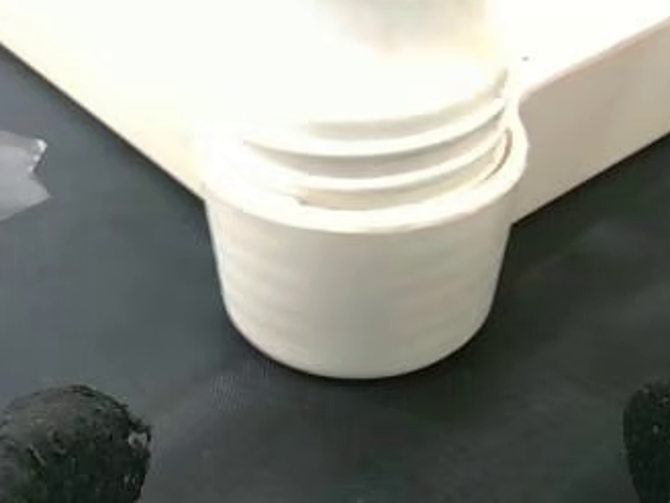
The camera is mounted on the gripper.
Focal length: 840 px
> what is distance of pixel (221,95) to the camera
14 cm.
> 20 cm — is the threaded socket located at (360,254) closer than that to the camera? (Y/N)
Y.
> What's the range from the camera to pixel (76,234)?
21 cm.
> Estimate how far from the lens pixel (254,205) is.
14 cm.
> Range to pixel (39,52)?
26 cm.
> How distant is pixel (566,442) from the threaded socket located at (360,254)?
6 cm.
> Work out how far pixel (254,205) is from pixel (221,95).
2 cm.
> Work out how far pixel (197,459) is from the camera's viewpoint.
15 cm.
